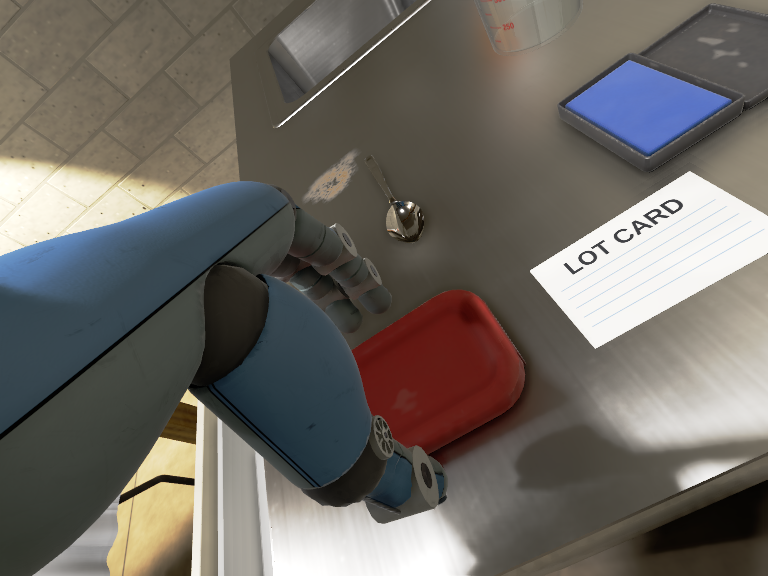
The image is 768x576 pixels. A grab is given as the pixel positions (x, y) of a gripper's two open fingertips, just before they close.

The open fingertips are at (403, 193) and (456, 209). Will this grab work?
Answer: No

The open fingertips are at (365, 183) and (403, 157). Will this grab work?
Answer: No

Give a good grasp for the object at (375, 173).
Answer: [[381, 205], [402, 191]]

